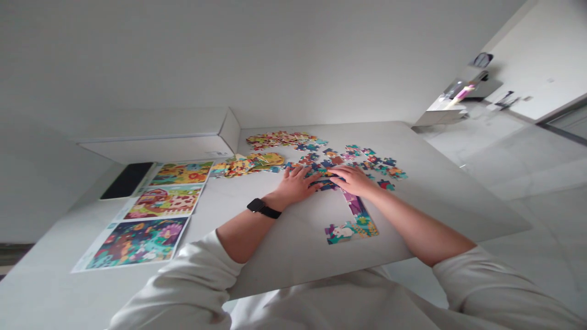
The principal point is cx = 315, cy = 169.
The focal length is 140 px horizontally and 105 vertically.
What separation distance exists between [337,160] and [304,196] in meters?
0.237

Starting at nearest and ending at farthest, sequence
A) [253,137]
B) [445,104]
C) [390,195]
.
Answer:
1. [390,195]
2. [253,137]
3. [445,104]

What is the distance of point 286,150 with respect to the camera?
580 millimetres

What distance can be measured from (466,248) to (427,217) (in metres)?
0.094

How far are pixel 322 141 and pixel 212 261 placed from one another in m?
0.572

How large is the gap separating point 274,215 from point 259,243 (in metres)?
0.084

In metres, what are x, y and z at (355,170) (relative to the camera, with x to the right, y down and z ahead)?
(0.123, 0.006, 0.444)

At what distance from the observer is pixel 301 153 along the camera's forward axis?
57.0cm

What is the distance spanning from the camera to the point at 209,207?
0.415 meters

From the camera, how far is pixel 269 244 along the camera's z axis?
0.338 m

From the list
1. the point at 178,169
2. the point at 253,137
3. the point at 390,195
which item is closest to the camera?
the point at 390,195

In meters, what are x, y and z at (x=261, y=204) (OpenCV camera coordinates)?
(-0.128, 0.109, 0.341)

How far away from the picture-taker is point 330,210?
41.1cm

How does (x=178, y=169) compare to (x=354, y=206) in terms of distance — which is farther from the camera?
(x=178, y=169)

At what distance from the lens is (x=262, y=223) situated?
32.2 cm

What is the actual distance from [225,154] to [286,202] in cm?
33.8

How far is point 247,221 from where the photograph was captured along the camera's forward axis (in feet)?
0.998

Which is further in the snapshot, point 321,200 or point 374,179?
point 374,179

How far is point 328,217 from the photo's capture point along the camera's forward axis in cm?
39.5

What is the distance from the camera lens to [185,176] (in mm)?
472

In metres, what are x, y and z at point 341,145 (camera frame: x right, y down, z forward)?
(0.113, -0.137, 0.619)

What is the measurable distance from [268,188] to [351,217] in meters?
0.283

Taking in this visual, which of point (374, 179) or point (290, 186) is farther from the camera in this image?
point (374, 179)
